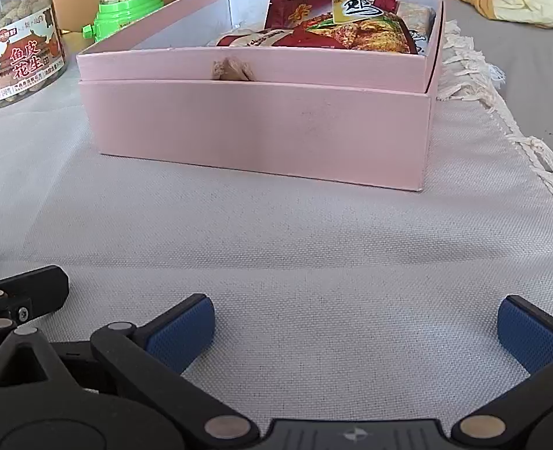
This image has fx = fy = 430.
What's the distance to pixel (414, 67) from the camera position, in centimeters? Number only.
15.9
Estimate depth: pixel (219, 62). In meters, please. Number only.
0.190
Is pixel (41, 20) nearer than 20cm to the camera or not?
No.
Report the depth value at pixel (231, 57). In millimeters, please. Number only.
186
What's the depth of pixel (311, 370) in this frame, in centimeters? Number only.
13.6
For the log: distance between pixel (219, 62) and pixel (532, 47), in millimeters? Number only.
548
